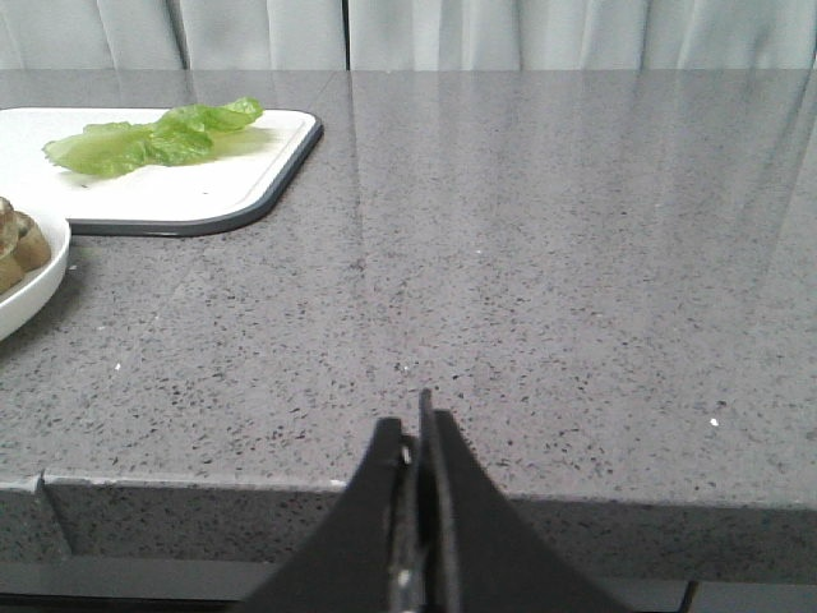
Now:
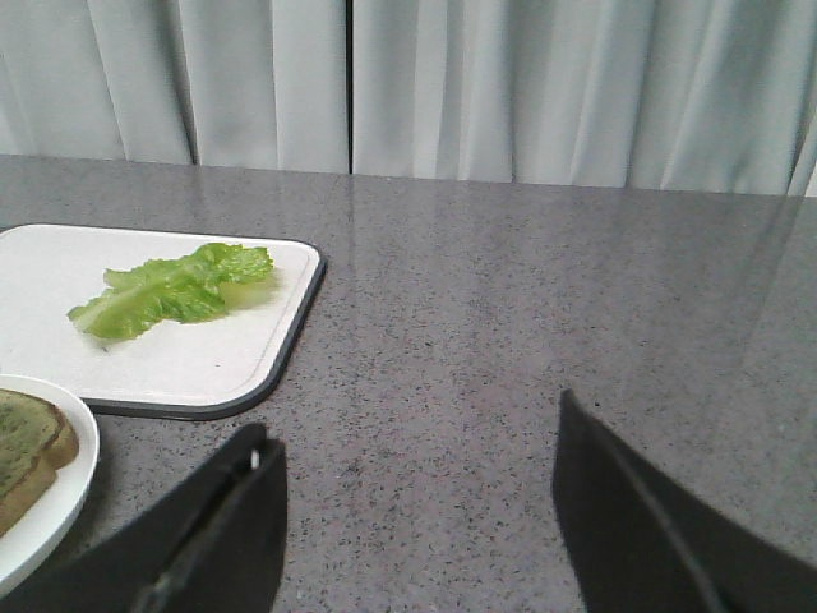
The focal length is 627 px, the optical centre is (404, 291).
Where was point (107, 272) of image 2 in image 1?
[88, 126]
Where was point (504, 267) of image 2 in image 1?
[515, 126]
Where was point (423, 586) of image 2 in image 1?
[436, 347]
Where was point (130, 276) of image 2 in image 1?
[112, 126]
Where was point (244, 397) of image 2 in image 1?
[237, 213]
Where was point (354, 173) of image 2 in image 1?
[352, 69]
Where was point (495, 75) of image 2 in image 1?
out of view
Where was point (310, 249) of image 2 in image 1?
[306, 115]
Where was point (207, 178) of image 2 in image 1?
[198, 77]
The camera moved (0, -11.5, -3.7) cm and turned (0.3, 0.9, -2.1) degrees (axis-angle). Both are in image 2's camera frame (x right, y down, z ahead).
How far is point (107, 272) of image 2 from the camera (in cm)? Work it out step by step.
Same point in image 1: (88, 126)
Lens distortion: small
Corrected for the turn = (88, 126) rotated by (-0.3, -0.9, 2.1) degrees = (82, 116)
Shift in y = 116 − 272 = -156 px
Pixels from centre = 116 − 291 = -175 px
Depth = (focal length × move down − pixels from centre × move ahead) / shift = (627 × (-11.5) − (-175) × (-3.7)) / (-156) = (-7210.5 − 647.5) / (-156) = -7858 / (-156) = 50.4 cm
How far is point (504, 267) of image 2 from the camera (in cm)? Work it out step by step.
Same point in image 1: (515, 126)
Lens distortion: small
Corrected for the turn = (515, 126) rotated by (-0.3, -0.9, 2.1) degrees = (511, 134)
Shift in y = 134 − 267 = -133 px
Pixels from centre = 134 − 291 = -157 px
Depth = (focal length × move down − pixels from centre × move ahead) / shift = (627 × (-11.5) − (-157) × (-3.7)) / (-133) = (-7210.5 − 580.9) / (-133) = -7791.4 / (-133) = 58.6 cm
